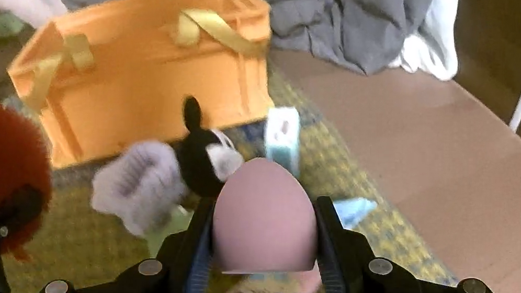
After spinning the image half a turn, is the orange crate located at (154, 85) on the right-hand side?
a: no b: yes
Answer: b: yes
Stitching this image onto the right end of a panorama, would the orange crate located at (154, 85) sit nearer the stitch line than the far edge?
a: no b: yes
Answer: b: yes
